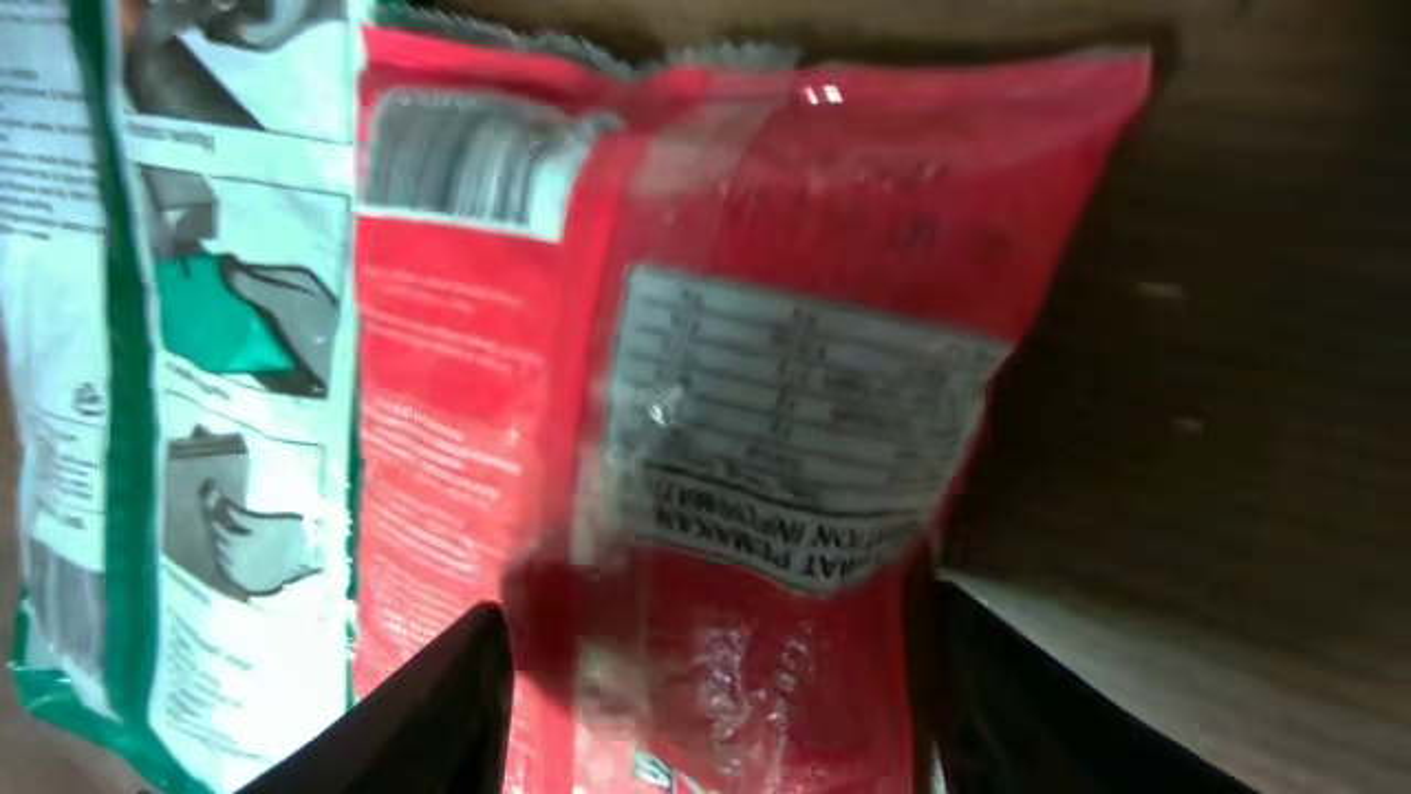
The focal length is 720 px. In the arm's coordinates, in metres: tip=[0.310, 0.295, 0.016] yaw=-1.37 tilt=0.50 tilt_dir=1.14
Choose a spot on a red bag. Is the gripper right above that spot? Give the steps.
Red bag: pixel (708, 265)
Going straight down, the gripper lands at: (697, 656)
Offset right in the picture ≈ 0.006 m
Offset up in the picture ≈ 0.051 m
Picture right, in the arm's axes = (cos(yaw), sin(yaw)) = (cos(-1.37), sin(-1.37)) = (0.199, -0.980)
Picture up, in the arm's axes = (-sin(yaw), cos(yaw)) = (0.980, 0.199)
Move = offset right · picture right + offset up · picture up = 0.006 · (0.199, -0.980) + 0.051 · (0.980, 0.199) = (0.051, 0.004) m
Target = tip + move = (0.310, 0.295) + (0.051, 0.004) = (0.361, 0.299) m
Length of the move = √(0.051² + 0.004²) = 0.051 m
Lined up (within 0.02 m)? 0.051 ≥ 0.02, so no
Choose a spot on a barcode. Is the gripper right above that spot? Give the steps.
Barcode: pixel (477, 157)
Going straight down, the gripper lands at: (697, 656)
Offset right in the picture ≈ -0.028 m
Offset up in the picture ≈ 0.065 m
Picture right, in the arm's axes = (cos(yaw), sin(yaw)) = (cos(-1.37), sin(-1.37)) = (0.199, -0.980)
Picture up, in the arm's axes = (-sin(yaw), cos(yaw)) = (0.980, 0.199)
Move = offset right · picture right + offset up · picture up = -0.028 · (0.199, -0.980) + 0.065 · (0.980, 0.199) = (0.058, 0.040) m
Target = tip + move = (0.310, 0.295) + (0.058, 0.040) = (0.368, 0.335) m
Length of the move = √(0.058² + 0.040²) = 0.070 m
Lined up (within 0.02 m)? 0.070 ≥ 0.02, so no
